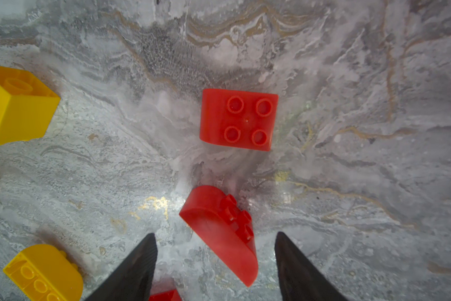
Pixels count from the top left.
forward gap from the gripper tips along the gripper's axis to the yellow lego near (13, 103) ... 0.047 m
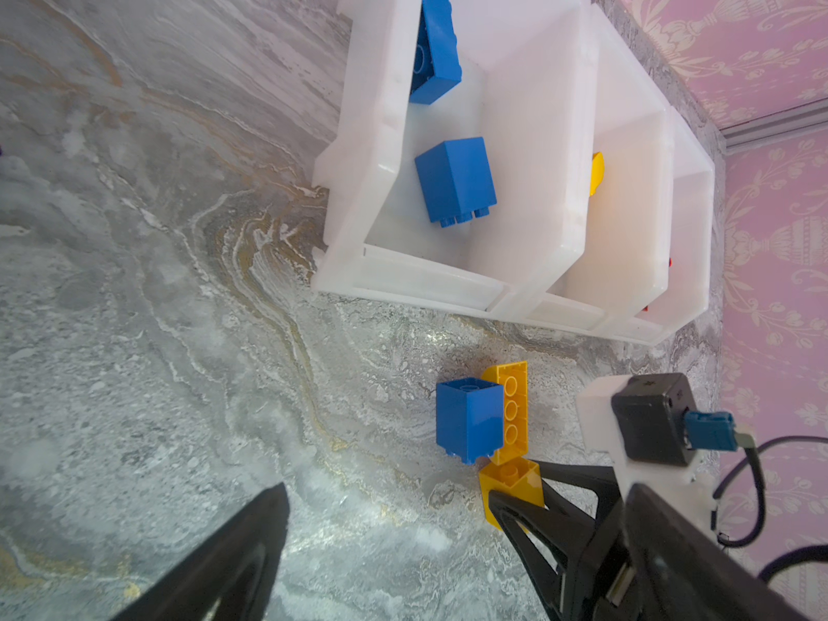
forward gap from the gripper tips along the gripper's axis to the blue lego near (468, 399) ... 0.101 m
